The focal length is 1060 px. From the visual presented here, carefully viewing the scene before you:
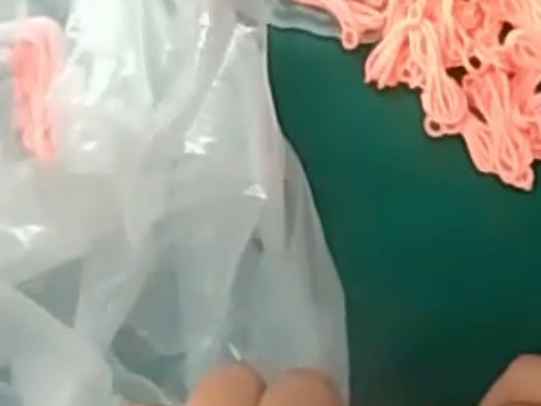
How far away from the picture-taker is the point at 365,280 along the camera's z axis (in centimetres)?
49.4

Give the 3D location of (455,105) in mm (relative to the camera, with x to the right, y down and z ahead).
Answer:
(78, -41, 443)

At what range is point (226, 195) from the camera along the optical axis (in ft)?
1.225

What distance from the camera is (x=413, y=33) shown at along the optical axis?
444mm

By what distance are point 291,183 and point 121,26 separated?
85mm

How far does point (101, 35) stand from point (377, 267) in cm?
17.8

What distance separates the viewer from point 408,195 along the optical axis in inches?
19.34

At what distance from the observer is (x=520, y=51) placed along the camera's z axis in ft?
1.493

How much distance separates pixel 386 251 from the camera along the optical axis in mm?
494

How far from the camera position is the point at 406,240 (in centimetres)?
49.4

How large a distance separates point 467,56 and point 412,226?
0.088m

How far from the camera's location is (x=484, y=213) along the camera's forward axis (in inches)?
19.39

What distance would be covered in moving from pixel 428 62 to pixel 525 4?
2.23 inches

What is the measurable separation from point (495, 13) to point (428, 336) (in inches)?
5.99

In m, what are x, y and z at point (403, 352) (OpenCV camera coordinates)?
(0.062, 0.069, 0.497)

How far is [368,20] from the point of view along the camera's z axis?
45.7cm

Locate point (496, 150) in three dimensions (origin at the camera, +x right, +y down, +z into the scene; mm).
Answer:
(93, -22, 434)
